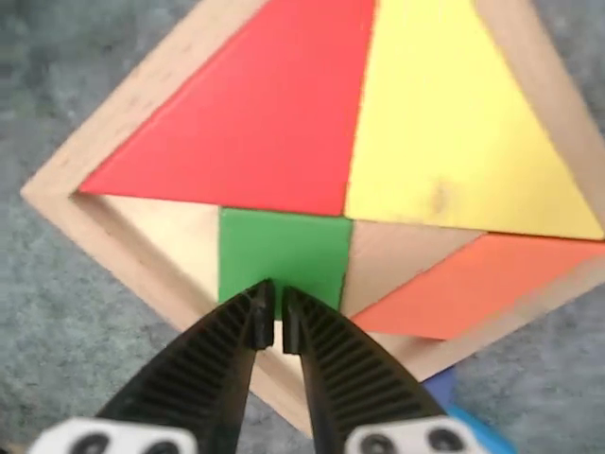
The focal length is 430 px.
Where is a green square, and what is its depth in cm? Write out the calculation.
Position in the image: (285, 248)
Edges: (218, 260), (345, 271)
Size in pixels = sqrt((345 - 218)^2 + (271 - 260)^2) = 127 px
Physical size: about 3.5 cm
Depth = focal length * physical size / size in pixels = 430 * 3.5 / 127 = 11.9 cm
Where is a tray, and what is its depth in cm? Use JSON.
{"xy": [133, 106], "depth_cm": 10.0}
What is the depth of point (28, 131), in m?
0.111
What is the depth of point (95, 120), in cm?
10.2
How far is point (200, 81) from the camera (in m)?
0.098
